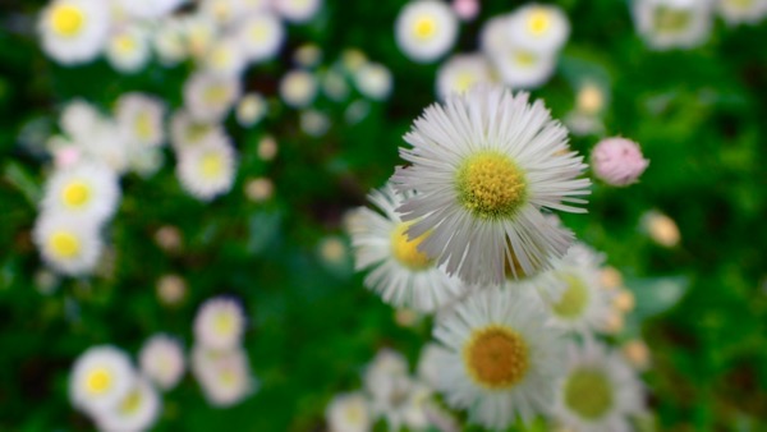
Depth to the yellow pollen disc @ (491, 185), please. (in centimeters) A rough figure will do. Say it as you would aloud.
eleven centimetres
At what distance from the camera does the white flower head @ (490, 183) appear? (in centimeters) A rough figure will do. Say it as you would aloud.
eleven centimetres
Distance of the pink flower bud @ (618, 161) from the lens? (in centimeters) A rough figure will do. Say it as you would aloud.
eleven centimetres
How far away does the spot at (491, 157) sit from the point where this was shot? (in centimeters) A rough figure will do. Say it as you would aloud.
eleven centimetres
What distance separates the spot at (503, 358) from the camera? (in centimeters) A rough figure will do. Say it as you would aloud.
thirteen centimetres
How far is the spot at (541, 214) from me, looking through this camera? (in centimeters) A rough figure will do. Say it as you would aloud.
eleven centimetres
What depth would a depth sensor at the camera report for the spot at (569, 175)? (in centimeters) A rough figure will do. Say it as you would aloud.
eleven centimetres
